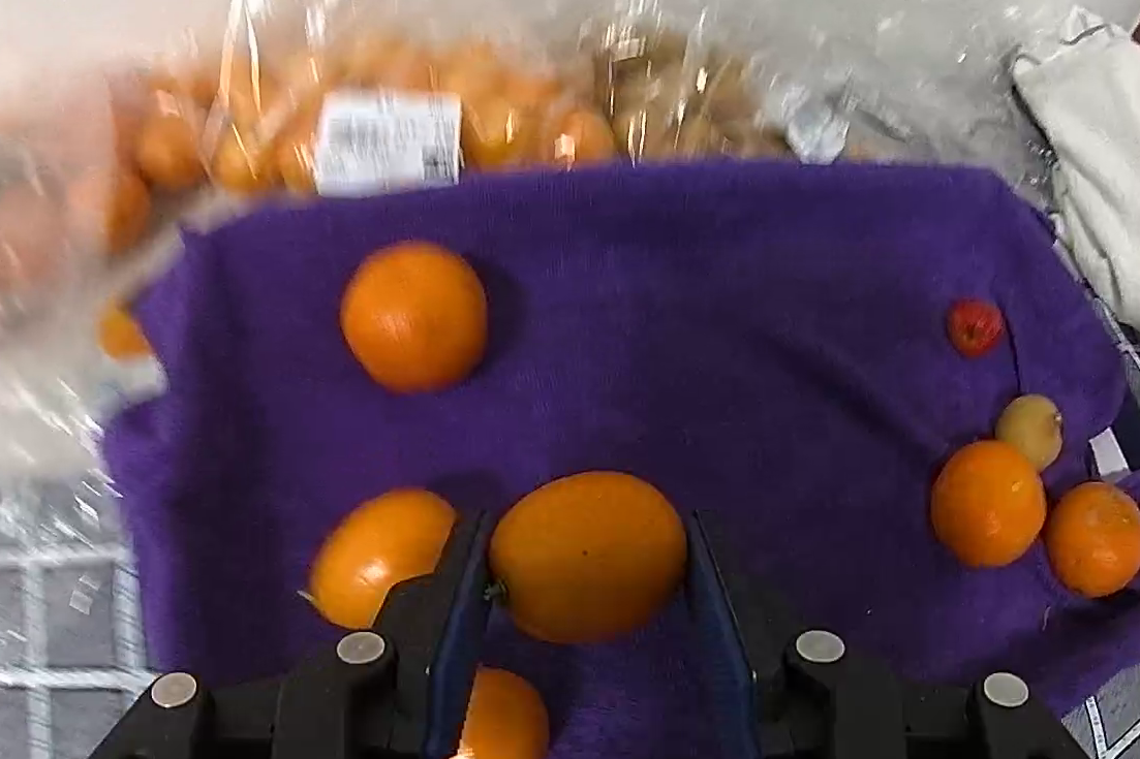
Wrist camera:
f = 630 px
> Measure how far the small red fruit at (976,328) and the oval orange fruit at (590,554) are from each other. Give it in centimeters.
approximately 18.7 centimetres
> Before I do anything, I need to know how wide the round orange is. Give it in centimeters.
approximately 4.1 centimetres
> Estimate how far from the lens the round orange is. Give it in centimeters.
approximately 16.4 centimetres
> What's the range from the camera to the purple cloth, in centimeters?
approximately 22.6 centimetres
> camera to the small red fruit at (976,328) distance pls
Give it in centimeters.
approximately 21.0 centimetres
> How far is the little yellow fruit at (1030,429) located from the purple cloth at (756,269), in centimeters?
approximately 11.8 centimetres
